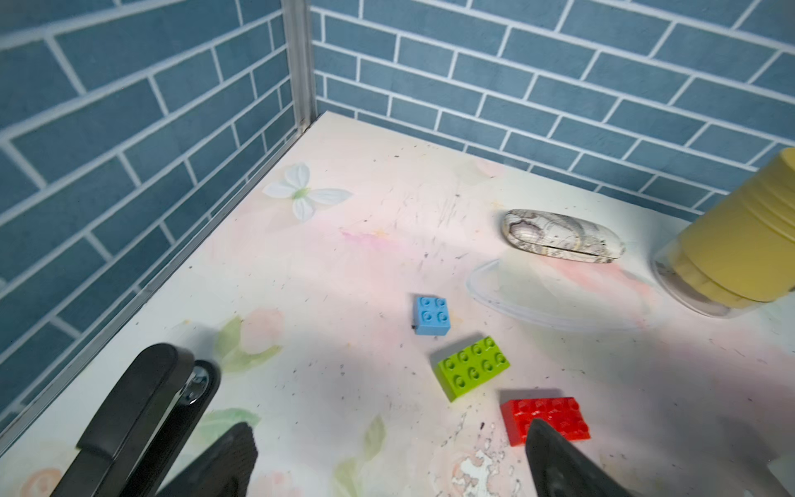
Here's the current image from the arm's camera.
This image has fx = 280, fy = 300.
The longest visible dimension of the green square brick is 66 millimetres.
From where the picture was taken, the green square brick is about 259 millimetres away.
